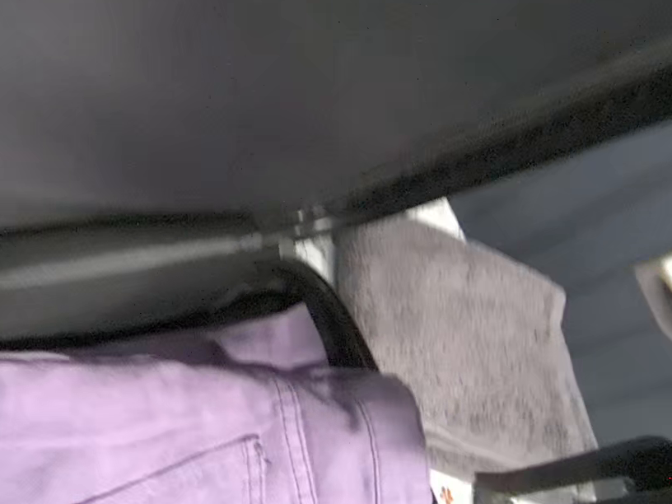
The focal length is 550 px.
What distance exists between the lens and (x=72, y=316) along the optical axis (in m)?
0.242

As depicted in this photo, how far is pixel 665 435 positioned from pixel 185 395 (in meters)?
0.570

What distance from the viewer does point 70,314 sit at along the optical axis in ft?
0.784

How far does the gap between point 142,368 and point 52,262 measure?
7.0 centimetres

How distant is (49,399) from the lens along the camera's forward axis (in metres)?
0.211

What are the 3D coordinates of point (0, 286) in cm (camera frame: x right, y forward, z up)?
(-13.5, 19.8, -1.2)

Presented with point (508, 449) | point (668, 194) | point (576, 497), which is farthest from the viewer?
point (668, 194)

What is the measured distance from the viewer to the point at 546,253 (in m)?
0.730

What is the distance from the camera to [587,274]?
27.74 inches

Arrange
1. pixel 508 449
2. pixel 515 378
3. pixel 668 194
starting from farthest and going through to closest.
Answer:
pixel 668 194 > pixel 515 378 > pixel 508 449

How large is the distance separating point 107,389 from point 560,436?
1.505 ft

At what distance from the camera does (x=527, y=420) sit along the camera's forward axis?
55.1cm

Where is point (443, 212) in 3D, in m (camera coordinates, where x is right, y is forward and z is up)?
(0.110, 0.701, 0.041)

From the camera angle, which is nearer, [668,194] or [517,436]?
[517,436]

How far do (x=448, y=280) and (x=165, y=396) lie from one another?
36.0cm

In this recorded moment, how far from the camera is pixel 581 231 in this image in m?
0.706

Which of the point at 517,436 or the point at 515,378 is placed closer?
the point at 517,436

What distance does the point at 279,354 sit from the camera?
32.9cm

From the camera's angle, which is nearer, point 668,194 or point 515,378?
point 515,378

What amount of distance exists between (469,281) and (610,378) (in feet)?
0.722

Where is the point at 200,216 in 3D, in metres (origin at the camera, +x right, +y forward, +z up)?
(-0.068, 0.270, 0.017)

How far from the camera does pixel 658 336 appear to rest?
0.668 meters

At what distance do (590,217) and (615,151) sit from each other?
66 mm
